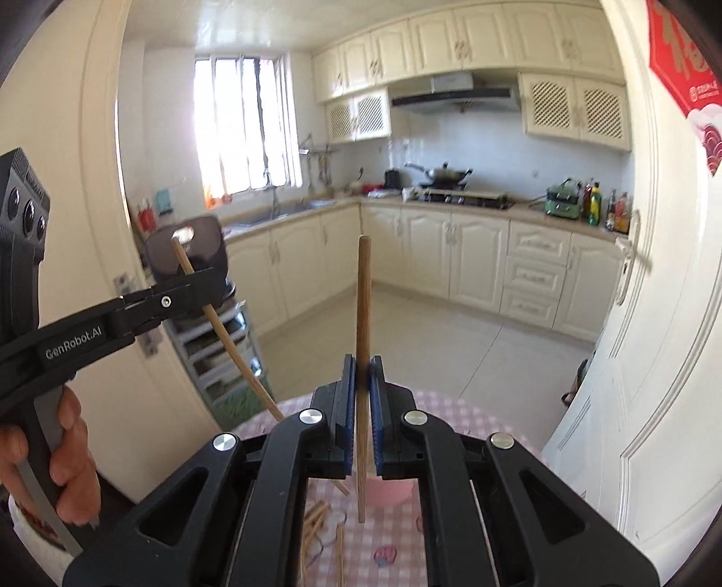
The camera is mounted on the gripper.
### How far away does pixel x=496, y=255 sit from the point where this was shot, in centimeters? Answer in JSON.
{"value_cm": 161}

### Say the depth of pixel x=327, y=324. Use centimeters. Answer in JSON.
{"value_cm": 200}

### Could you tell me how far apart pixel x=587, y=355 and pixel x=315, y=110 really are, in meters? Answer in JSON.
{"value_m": 2.99}

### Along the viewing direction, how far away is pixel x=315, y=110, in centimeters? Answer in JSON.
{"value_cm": 222}

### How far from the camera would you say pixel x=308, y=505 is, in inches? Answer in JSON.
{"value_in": 11}

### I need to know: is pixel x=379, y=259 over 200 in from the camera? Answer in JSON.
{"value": false}

